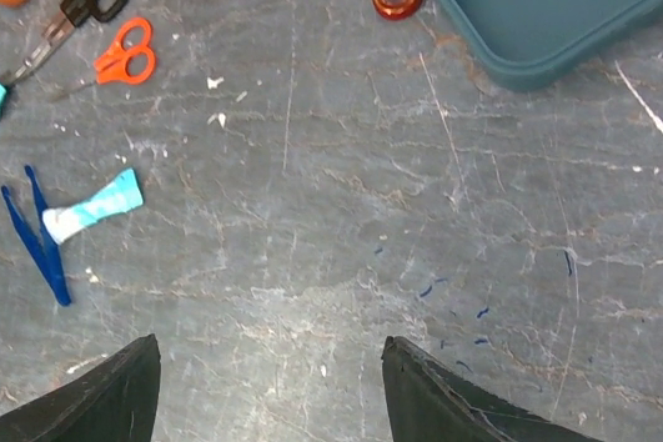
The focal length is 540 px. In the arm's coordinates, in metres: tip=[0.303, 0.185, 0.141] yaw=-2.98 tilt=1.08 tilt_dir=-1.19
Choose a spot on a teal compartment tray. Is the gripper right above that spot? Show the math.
Teal compartment tray: at (533, 28)
Spot straight below the gripper: (372, 356)
Gap right in the picture ≈ 0.084 m
Gap up in the picture ≈ 0.154 m
Picture right, in the arm's axes = (cos(yaw), sin(yaw)) = (cos(-2.98), sin(-2.98)) = (-0.987, -0.161)
Picture up, in the arm's axes = (-sin(yaw), cos(yaw)) = (0.161, -0.987)
Move = gap right · picture right + gap up · picture up = 0.084 · (-0.987, -0.161) + 0.154 · (0.161, -0.987) = (-0.058, -0.166) m
Target = tip + move = (0.303, 0.185) + (-0.058, -0.166) = (0.245, 0.019) m
Distance to move = √((-0.058)² + (-0.166)²) = 0.176 m
Lined up (within 0.02 m)? 0.176 ≥ 0.02, so no
